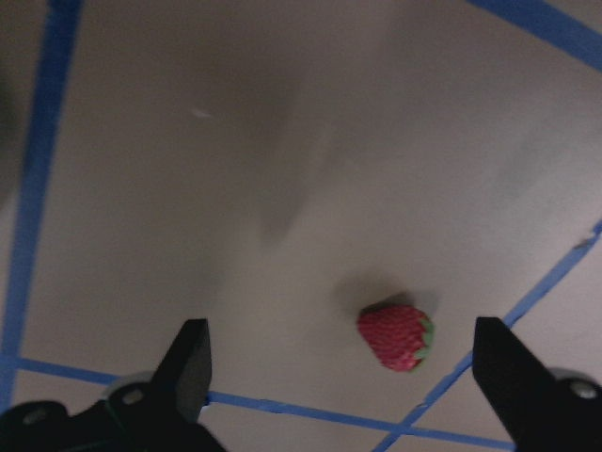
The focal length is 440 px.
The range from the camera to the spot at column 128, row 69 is 15 centimetres.
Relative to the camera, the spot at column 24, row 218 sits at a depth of 17 centimetres.
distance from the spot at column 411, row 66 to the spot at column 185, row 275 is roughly 13 centimetres
